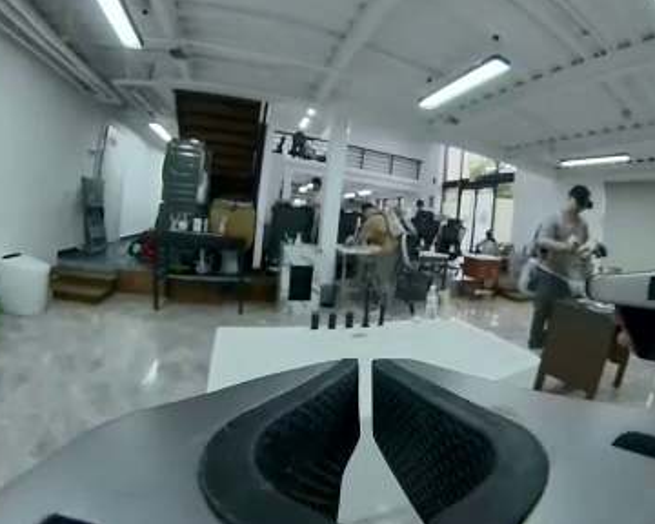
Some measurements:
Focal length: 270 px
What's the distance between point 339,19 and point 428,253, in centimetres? about 338.5 centimetres
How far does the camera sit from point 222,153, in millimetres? about 4401 millimetres
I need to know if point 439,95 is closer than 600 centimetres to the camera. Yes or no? yes
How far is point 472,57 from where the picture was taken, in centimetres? about 201.6 centimetres
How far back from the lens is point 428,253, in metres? about 4.127 metres
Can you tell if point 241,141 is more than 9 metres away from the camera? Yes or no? no
